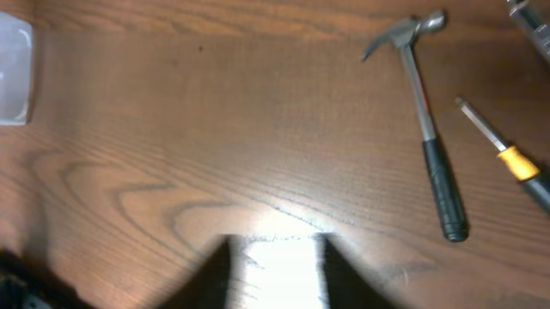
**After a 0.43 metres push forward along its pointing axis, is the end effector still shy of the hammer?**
no

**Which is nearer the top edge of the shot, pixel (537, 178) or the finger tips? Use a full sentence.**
Pixel (537, 178) is closer to the top edge than the finger tips.

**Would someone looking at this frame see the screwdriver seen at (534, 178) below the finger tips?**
No.

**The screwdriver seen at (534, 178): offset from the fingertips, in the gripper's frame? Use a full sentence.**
Move the gripper 0.182 metres right, 0.025 metres down and 0.098 metres forward.

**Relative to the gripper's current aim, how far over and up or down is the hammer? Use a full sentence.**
The gripper is lined up with the hammer once it moves 0.105 metres right and 0.065 metres up.

